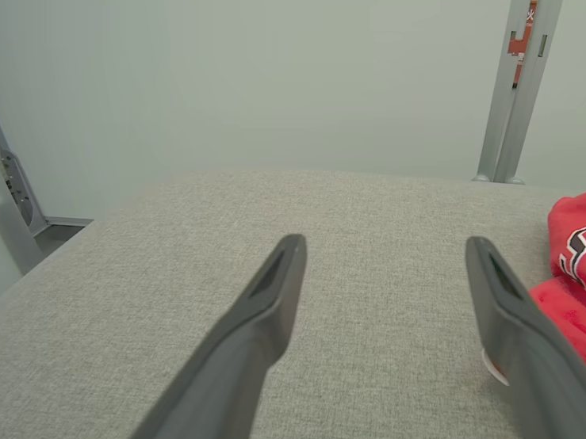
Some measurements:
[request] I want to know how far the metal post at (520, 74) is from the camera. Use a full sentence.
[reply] Relative to the camera, the metal post at (520, 74) sits at a depth of 61.4 cm.
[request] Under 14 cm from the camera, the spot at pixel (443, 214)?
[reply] No
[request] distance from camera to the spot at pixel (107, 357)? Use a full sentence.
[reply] The camera sees the spot at pixel (107, 357) at a depth of 25.2 cm.
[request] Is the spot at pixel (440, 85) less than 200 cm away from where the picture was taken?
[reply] Yes
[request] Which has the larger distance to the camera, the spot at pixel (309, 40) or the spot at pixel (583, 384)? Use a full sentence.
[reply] Comparing the spot at pixel (583, 384) and the spot at pixel (309, 40), the more distant object is the spot at pixel (309, 40).
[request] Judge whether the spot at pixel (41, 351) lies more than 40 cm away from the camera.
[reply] No
